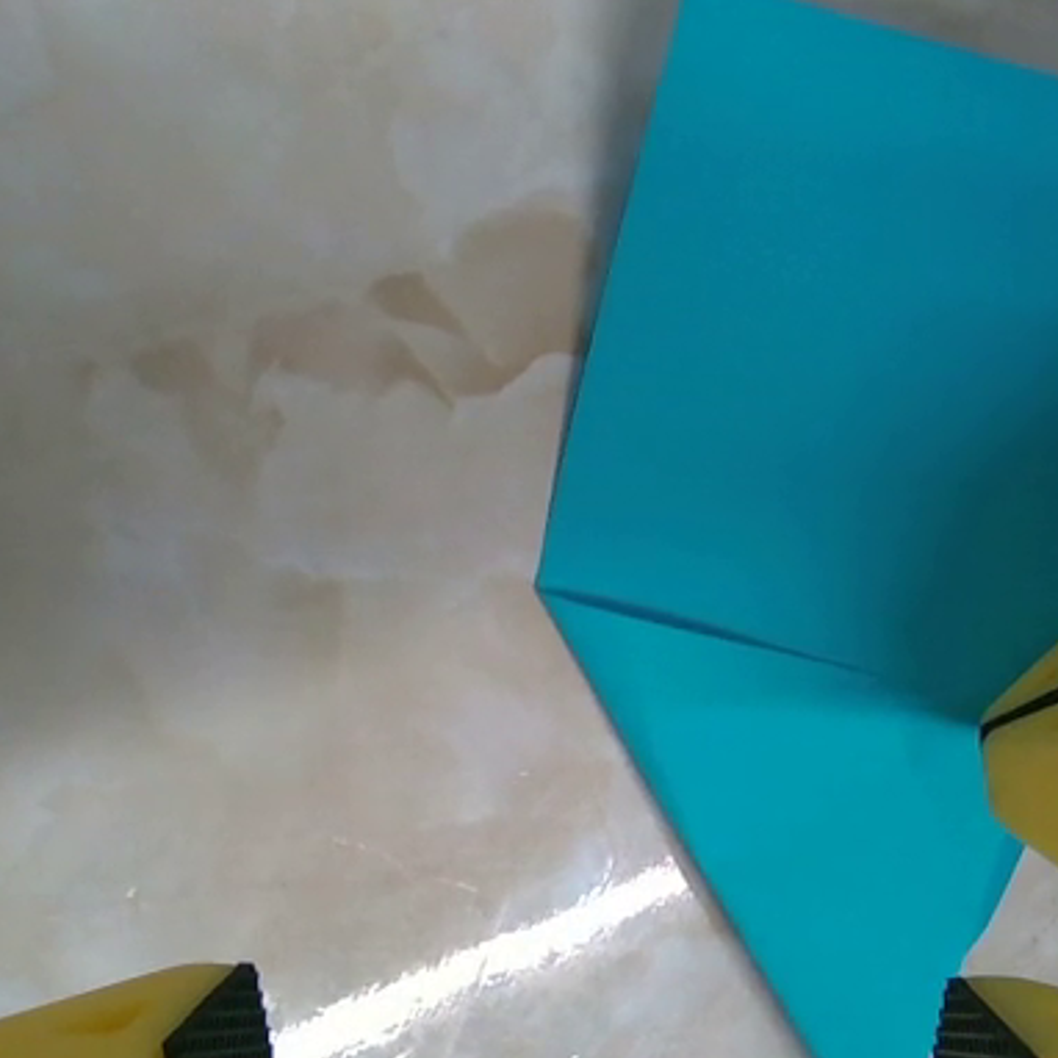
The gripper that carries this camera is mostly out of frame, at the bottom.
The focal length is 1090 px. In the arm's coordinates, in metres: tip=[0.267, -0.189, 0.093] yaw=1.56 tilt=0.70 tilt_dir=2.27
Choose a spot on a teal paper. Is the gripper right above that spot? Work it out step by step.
Teal paper: at (918, 283)
Where the gripper would land: (311, 848)
Gap right in the image ≈ 0.089 m
Gap up in the image ≈ 0.089 m
Image right, in the arm's axes = (cos(yaw), sin(yaw)) = (cos(1.56), sin(1.56)) = (0.011, 1.000)
Image up, in the arm's axes = (-sin(yaw), cos(yaw)) = (-1.000, 0.011)
Move = gap right × image right + gap up × image up = 0.089 × (0.011, 1.000) + 0.089 × (-1.000, 0.011) = (-0.088, 0.090) m
Target = tip + move = (0.267, -0.189) + (-0.088, 0.090) = (0.179, -0.099) m
Length of the move = √((-0.088)² + 0.090²) = 0.126 m
Lined up (within 0.02 m)? 0.126 ≥ 0.02, so no
